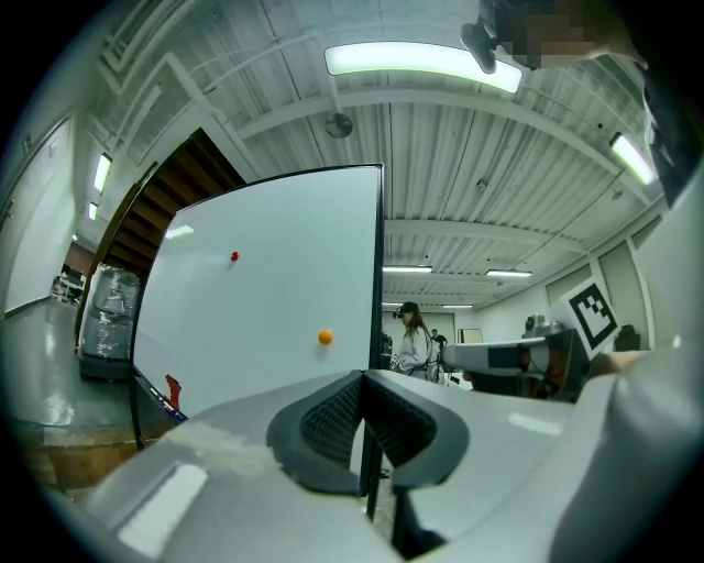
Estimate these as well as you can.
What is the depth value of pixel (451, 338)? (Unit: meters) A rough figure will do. I'd say 4.8 m.
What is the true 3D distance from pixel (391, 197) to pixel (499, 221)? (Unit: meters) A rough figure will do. Around 1.8 m, point to point.
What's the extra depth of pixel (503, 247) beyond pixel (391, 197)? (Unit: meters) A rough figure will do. 0.6 m behind.
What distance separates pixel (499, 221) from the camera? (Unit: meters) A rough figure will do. Somewhere near 2.0 m.
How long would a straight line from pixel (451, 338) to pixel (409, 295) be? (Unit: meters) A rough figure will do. My estimate is 2.1 m.
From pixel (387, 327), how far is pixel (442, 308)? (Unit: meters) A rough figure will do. Roughly 1.9 m in a straight line.
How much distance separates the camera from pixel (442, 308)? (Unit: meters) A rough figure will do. Depth: 4.9 m.
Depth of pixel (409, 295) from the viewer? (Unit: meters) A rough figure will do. 4.6 m from the camera.
